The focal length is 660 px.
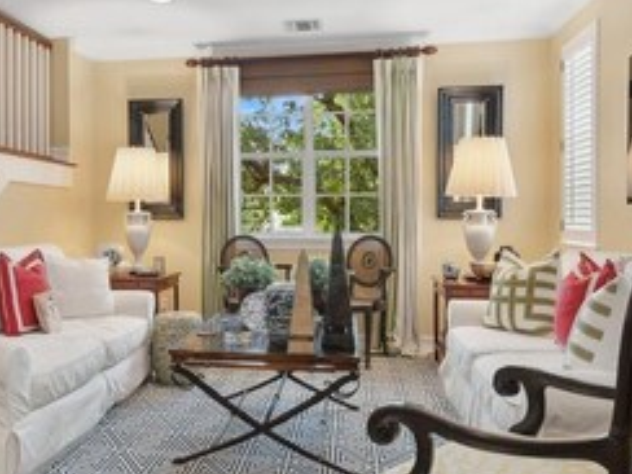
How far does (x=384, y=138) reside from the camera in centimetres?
544

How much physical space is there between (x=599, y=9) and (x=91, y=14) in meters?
3.36

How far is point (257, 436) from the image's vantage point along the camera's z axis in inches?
124

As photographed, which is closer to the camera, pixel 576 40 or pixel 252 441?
pixel 252 441

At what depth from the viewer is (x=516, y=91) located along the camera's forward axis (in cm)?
553

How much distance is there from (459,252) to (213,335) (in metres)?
2.92

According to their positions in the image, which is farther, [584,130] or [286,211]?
[286,211]

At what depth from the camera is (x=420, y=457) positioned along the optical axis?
1.45 m

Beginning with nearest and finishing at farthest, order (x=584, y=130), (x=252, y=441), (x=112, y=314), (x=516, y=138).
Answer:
(x=252, y=441)
(x=112, y=314)
(x=584, y=130)
(x=516, y=138)

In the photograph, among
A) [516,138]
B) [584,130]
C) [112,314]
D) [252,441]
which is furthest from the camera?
[516,138]

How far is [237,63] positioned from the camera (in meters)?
5.47

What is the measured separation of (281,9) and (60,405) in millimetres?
3119

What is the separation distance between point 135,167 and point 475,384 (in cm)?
312

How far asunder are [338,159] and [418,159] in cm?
69

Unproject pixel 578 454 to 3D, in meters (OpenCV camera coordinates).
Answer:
(0.47, 0.40, 1.28)

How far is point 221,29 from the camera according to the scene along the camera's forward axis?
5077 mm

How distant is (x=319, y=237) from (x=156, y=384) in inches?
80.5

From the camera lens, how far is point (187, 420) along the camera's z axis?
348 centimetres

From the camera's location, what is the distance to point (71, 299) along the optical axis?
12.4ft

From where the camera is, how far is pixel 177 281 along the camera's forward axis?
17.5 feet

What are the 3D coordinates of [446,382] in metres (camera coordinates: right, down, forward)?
(0.69, 0.81, 3.79)

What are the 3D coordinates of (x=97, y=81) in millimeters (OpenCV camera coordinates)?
(-1986, -1386, 5646)
